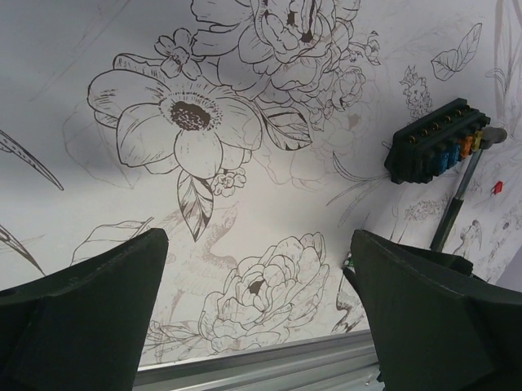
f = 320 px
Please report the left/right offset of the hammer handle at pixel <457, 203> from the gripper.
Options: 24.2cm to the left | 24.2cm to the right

24.2cm to the right

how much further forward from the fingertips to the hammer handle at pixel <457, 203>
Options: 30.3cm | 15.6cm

15.6cm

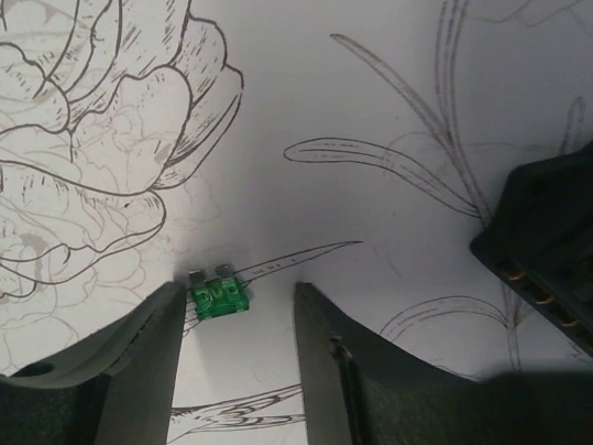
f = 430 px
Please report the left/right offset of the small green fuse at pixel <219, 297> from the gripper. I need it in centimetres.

0.3cm to the left

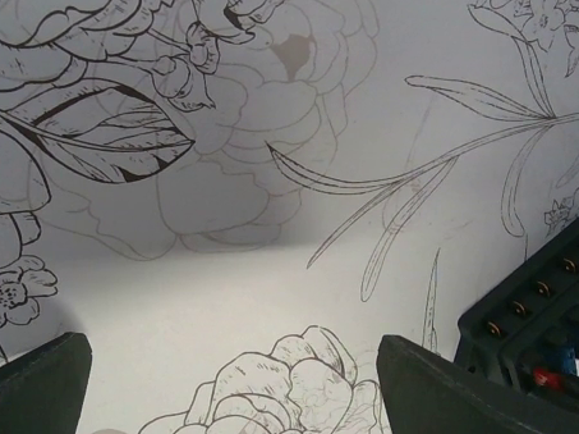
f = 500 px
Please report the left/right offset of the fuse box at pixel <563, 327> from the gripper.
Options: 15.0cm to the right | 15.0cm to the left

15.0cm to the right

